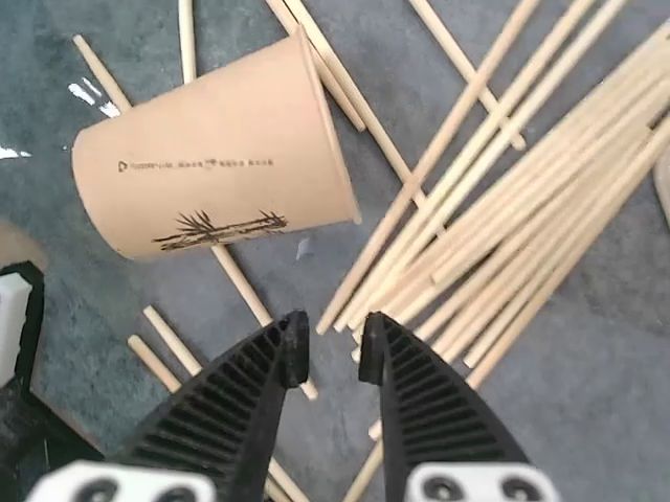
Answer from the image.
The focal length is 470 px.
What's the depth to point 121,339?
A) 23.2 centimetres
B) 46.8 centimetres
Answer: A) 23.2 centimetres
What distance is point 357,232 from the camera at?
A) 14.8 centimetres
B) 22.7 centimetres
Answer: B) 22.7 centimetres
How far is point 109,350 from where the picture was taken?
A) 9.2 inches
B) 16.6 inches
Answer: A) 9.2 inches
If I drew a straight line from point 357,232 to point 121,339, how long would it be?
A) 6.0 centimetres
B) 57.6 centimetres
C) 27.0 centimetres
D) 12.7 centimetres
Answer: D) 12.7 centimetres
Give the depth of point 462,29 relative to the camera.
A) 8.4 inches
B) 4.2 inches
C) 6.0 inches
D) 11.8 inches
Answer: A) 8.4 inches
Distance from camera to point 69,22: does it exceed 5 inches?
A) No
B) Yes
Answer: B) Yes
